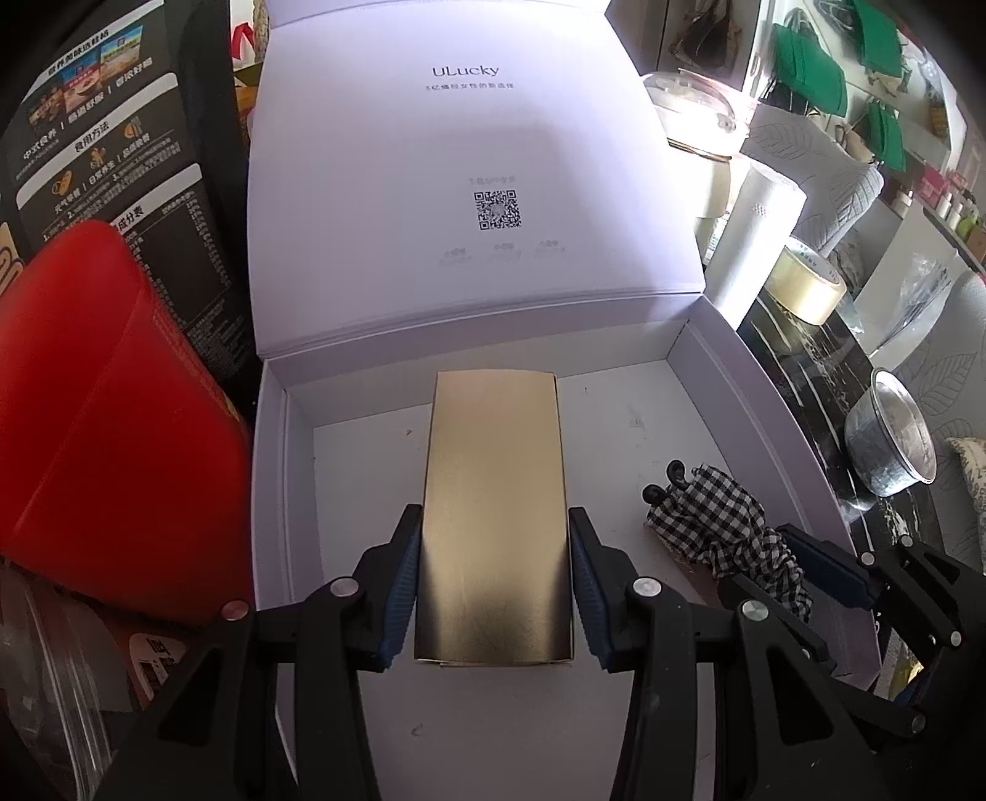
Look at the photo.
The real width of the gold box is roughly 4cm.
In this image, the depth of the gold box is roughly 10cm.
